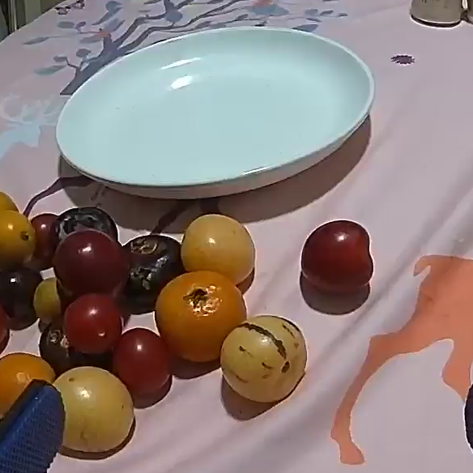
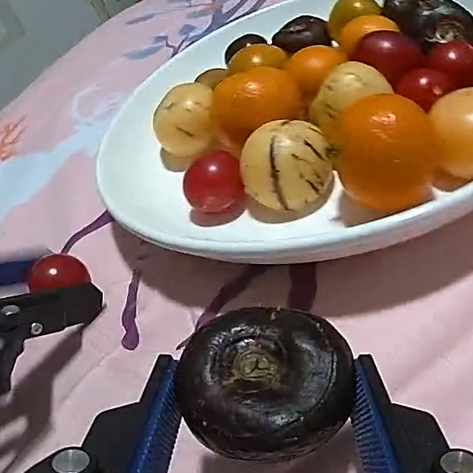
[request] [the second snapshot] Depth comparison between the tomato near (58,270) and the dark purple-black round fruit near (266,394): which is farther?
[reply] the tomato
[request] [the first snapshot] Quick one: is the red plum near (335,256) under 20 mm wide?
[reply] no
